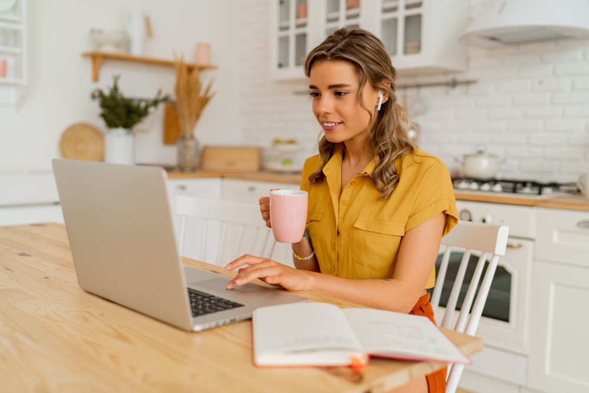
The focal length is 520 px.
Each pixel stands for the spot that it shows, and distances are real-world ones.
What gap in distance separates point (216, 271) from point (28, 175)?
1999 millimetres

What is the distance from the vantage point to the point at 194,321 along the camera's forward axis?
0.80 metres

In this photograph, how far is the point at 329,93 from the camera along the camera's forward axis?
134 centimetres

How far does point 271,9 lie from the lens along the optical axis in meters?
3.69

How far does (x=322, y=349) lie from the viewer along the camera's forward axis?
652 mm

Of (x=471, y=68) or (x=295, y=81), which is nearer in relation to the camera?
(x=471, y=68)

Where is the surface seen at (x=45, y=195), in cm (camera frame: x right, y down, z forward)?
(-134, -1, 279)

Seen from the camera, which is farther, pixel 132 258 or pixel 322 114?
pixel 322 114

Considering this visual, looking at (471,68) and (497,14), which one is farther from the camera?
(471,68)

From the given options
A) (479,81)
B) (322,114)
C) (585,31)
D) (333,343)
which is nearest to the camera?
(333,343)

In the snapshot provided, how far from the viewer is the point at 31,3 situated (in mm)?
3213

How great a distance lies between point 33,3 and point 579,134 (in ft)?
10.6

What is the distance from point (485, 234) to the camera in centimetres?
117

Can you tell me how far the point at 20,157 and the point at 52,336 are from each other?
286 cm

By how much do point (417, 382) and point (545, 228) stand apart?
136 centimetres

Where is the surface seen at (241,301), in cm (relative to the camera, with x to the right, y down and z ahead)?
(-9, 19, 92)

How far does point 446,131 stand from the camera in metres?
3.06

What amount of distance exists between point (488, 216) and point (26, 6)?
2.83 meters

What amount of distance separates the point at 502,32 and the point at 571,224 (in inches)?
39.1

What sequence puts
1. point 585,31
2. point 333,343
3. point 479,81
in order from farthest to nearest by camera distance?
point 479,81
point 585,31
point 333,343

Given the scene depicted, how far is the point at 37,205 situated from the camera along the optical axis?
9.13ft

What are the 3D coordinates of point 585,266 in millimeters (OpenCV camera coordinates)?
(1141, 275, 2037)

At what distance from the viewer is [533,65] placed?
2705 millimetres
